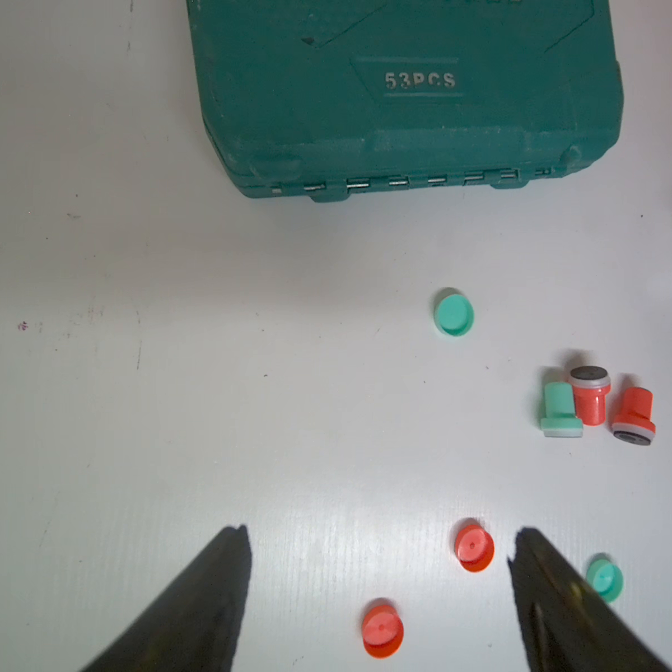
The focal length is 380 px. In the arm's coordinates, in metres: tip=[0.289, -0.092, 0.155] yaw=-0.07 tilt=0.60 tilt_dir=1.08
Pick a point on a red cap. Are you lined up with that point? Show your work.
Red cap: pixel (474, 546)
Where the gripper would land, going straight down: (319, 438)
Gap right in the image ≈ 0.104 m
Gap up in the image ≈ -0.072 m
Image right, in the arm's axes = (cos(yaw), sin(yaw)) = (cos(-0.07), sin(-0.07)) = (0.998, -0.070)
Image up, in the arm's axes = (-sin(yaw), cos(yaw)) = (0.070, 0.998)
Move = gap right × image right + gap up × image up = 0.104 × (0.998, -0.070) + (-0.072) × (0.070, 0.998) = (0.099, -0.079) m
New position = tip + move = (0.289, -0.092) + (0.099, -0.079) = (0.388, -0.171) m
Length of the move = √(0.099² + (-0.079)²) = 0.127 m
Lined up (within 0.02 m)? 0.127 ≥ 0.02, so no
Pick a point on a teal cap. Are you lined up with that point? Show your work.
Teal cap: pixel (453, 315)
Where the gripper would land, going straight down: (319, 438)
Gap right in the image ≈ 0.089 m
Gap up in the image ≈ 0.074 m
Image right, in the arm's axes = (cos(yaw), sin(yaw)) = (cos(-0.07), sin(-0.07)) = (0.998, -0.070)
Image up, in the arm's axes = (-sin(yaw), cos(yaw)) = (0.070, 0.998)
Move = gap right × image right + gap up × image up = 0.089 × (0.998, -0.070) + 0.074 × (0.070, 0.998) = (0.094, 0.068) m
New position = tip + move = (0.289, -0.092) + (0.094, 0.068) = (0.383, -0.024) m
Length of the move = √(0.094² + 0.068²) = 0.116 m
Lined up (within 0.02 m)? 0.116 ≥ 0.02, so no
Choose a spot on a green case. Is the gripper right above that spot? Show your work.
Green case: pixel (404, 98)
Where the gripper would land, going straight down: (319, 438)
Gap right in the image ≈ 0.036 m
Gap up in the image ≈ 0.174 m
Image right, in the arm's axes = (cos(yaw), sin(yaw)) = (cos(-0.07), sin(-0.07)) = (0.998, -0.070)
Image up, in the arm's axes = (-sin(yaw), cos(yaw)) = (0.070, 0.998)
Move = gap right × image right + gap up × image up = 0.036 × (0.998, -0.070) + 0.174 × (0.070, 0.998) = (0.048, 0.171) m
New position = tip + move = (0.289, -0.092) + (0.048, 0.171) = (0.337, 0.079) m
Length of the move = √(0.048² + 0.171²) = 0.178 m
Lined up (within 0.02 m)? 0.178 ≥ 0.02, so no
